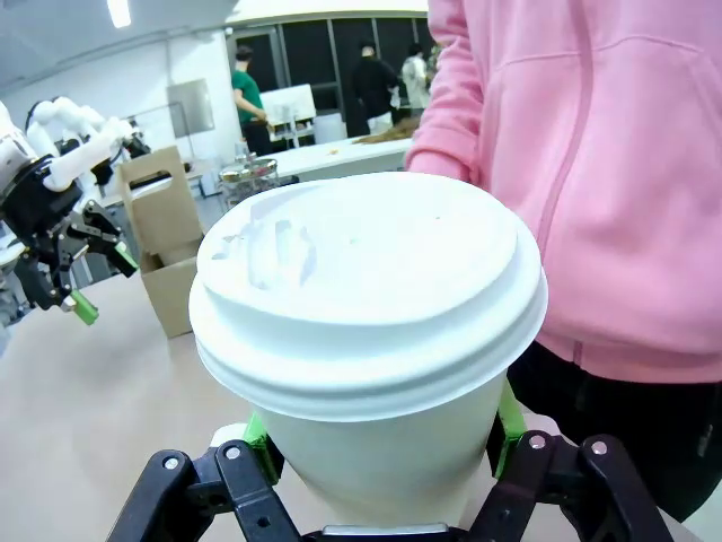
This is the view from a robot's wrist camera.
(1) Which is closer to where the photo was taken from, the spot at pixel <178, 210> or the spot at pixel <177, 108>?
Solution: The spot at pixel <178, 210>.
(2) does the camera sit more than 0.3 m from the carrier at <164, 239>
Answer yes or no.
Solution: Yes.
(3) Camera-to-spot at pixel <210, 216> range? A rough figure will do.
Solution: 4.4 m.
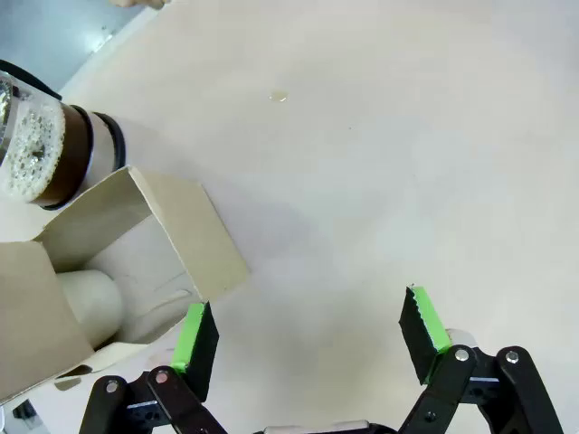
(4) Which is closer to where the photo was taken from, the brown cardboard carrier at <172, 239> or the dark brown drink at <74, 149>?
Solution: The brown cardboard carrier.
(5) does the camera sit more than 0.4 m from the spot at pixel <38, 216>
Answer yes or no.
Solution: No.
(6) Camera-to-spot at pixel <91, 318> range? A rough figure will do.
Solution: 0.2 m.
